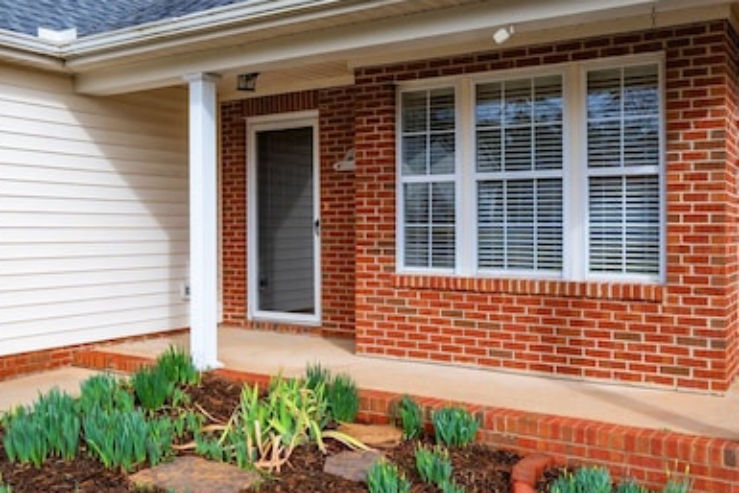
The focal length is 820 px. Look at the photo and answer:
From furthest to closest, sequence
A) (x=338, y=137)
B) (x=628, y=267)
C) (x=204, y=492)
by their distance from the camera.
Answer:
(x=338, y=137)
(x=628, y=267)
(x=204, y=492)

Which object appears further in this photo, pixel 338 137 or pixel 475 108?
pixel 338 137

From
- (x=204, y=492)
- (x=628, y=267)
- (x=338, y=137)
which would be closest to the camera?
(x=204, y=492)

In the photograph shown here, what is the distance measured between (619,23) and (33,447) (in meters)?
4.71

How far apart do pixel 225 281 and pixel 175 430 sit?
4542mm

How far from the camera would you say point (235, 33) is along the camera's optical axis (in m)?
6.33

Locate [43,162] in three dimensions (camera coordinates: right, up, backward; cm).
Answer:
(-307, 80, -755)

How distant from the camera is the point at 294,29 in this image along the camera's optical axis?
244 inches

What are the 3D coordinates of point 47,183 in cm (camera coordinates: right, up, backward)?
(-305, 60, -758)

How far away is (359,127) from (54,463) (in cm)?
405

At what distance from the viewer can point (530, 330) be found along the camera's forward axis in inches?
256

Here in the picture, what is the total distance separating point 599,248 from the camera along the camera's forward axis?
6303mm

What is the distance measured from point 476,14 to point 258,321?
478 centimetres

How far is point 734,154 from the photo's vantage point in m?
6.13

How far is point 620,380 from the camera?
6.14 m

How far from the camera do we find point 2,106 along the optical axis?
7.15 m

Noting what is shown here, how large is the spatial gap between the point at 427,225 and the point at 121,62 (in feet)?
10.2

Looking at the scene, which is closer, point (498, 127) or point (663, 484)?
point (663, 484)

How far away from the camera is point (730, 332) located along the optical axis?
5967 millimetres

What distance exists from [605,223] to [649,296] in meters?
0.63

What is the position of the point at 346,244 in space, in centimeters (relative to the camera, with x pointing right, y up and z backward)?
(-24, 2, -847)

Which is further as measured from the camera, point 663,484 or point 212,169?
point 212,169

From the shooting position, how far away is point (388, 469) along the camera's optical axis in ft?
13.6
